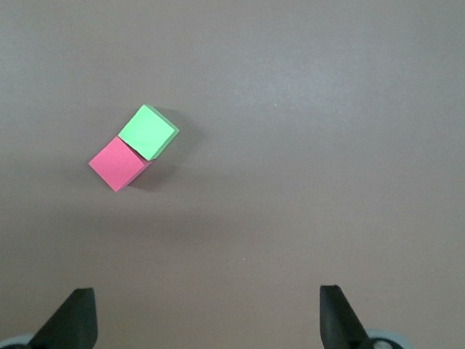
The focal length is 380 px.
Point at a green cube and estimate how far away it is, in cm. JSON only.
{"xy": [149, 131], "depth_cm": 55.0}
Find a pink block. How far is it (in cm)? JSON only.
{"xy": [118, 165], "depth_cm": 55.5}
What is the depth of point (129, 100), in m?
0.607
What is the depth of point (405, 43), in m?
0.596
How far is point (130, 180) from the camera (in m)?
0.569
